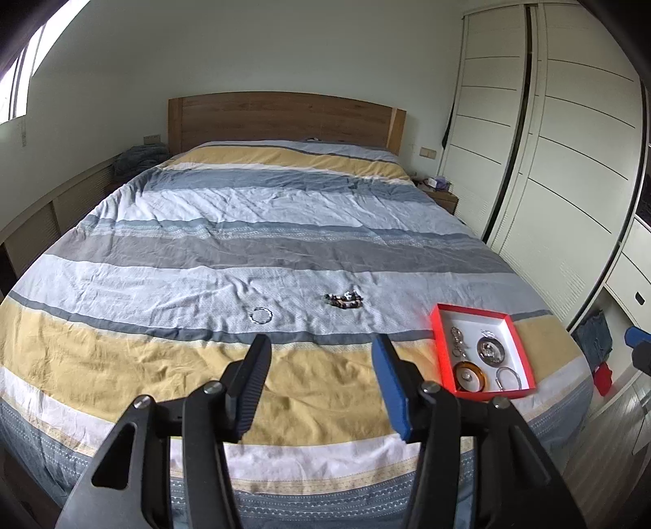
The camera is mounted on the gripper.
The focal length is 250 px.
Of the red box at <441, 349> and the spot at pixel <295, 437>, the camera is farther from the red box at <441, 349>.
Of the spot at pixel <191, 195> and the wooden headboard at <284, 118>, the camera is farther from the wooden headboard at <284, 118>.
Of the spot at pixel <437, 194> and the spot at pixel <196, 154>, the camera is farther from the spot at pixel <437, 194>.
Of the spot at pixel <510, 162> and the spot at pixel <201, 359>, the camera is farther from the spot at pixel <510, 162>.
The distance between the lens and the spot at pixel <435, 367> is 38.6cm.
The distance separating the red box at <441, 349> and the wooden headboard at <284, 118> is roughly 180.6cm.
Measured in 3D, the distance from the spot at pixel <295, 437> to the spot at pixel <196, 154> is 158.5cm.
